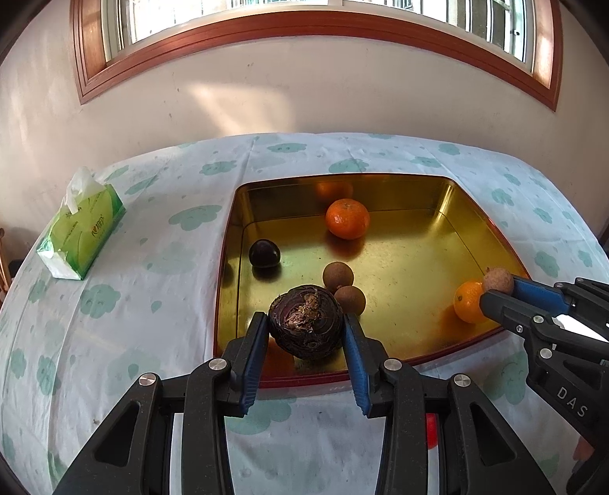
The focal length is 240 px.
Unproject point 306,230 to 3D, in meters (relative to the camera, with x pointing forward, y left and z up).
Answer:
(0.241, -0.002, 0.017)

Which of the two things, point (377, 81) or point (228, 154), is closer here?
point (228, 154)

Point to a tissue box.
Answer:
(82, 234)

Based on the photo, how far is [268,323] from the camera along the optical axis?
4.52 inches

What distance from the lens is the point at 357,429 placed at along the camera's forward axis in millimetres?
116

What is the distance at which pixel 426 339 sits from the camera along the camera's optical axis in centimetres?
15.6

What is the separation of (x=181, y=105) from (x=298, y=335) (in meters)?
0.641

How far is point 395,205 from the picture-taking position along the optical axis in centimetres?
25.6

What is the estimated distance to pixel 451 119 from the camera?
1.617ft

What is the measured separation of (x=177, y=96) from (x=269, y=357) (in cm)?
63.7

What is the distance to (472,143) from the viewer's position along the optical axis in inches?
20.88

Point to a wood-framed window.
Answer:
[302, 15]

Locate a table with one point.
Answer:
(107, 343)

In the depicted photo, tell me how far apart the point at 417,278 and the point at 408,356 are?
0.242 ft

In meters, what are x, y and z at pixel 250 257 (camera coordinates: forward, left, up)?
(0.198, 0.045, -0.009)

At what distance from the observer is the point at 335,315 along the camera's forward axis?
11.1 cm

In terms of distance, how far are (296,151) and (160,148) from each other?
0.455m

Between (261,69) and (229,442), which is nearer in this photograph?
(229,442)

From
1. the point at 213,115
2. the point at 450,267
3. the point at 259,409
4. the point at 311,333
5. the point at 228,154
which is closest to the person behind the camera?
the point at 311,333

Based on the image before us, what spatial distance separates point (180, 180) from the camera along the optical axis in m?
0.339
